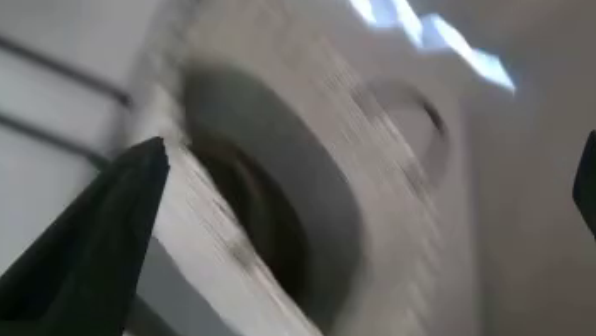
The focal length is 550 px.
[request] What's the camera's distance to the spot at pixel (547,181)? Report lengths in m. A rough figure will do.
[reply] 1.32 m
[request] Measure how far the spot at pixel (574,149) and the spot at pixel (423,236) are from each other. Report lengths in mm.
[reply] 747 mm
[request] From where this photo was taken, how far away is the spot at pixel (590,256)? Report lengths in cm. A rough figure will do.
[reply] 115 cm
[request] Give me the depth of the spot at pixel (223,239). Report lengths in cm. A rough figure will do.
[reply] 59 cm
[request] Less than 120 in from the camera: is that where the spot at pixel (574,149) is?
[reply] Yes
